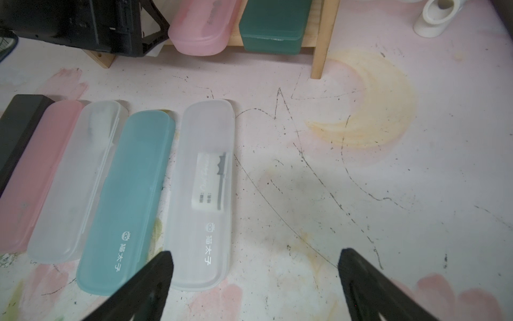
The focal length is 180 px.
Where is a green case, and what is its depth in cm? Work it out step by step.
Position in the image: (273, 20)
Edges: (239, 27), (305, 27)
Size in pixels = 305 - 239 = 66 px
Physical size ≈ 7.0 cm
Distance = focal length * physical size / size in pixels = 180 * 7.0 / 66 = 19.1 cm
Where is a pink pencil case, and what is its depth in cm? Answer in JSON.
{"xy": [45, 152], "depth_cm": 27.6}
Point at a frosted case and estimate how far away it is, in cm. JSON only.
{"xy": [61, 230], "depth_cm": 22.9}
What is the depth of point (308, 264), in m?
0.19
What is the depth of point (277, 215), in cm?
21.1
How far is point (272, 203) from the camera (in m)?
0.22
